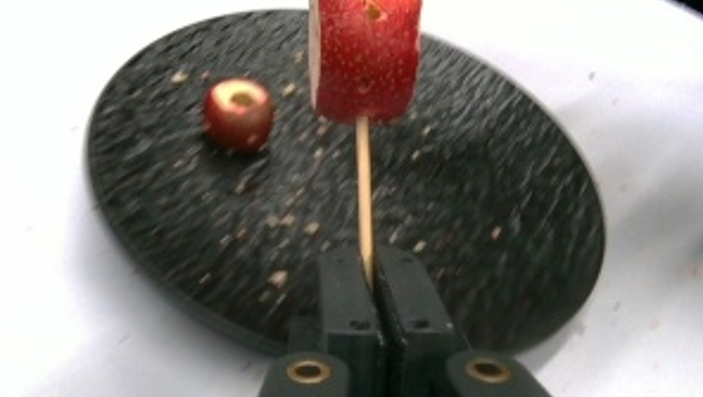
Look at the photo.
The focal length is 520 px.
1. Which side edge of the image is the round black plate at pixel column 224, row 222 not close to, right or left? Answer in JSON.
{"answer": "right"}
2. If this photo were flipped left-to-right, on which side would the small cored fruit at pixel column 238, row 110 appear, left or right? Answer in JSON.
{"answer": "right"}
